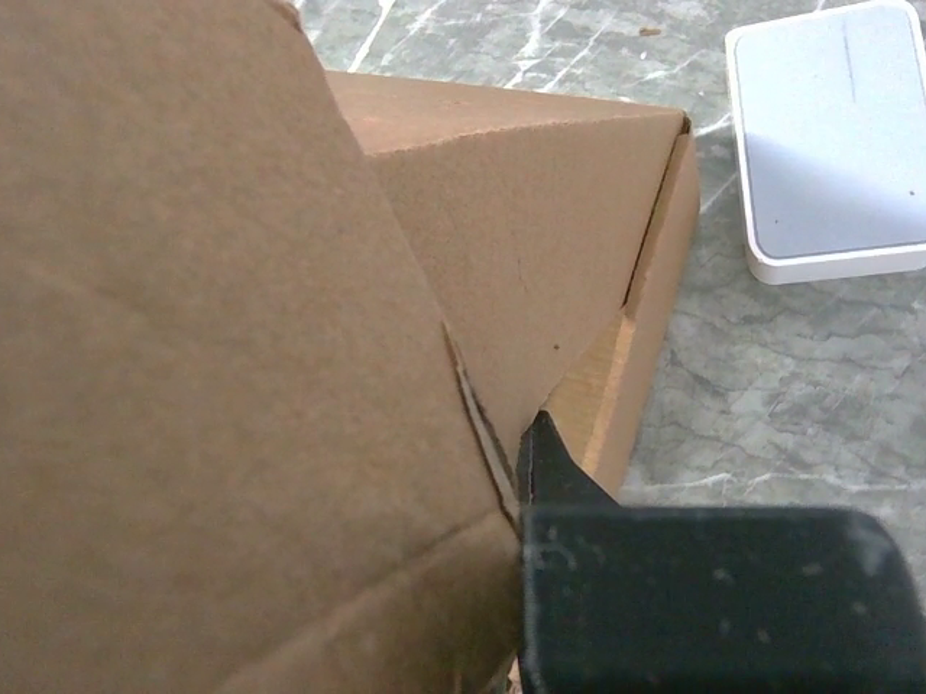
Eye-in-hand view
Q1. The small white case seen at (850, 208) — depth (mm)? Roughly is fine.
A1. 224 millimeters

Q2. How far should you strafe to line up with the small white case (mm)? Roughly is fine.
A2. right: 114 millimeters

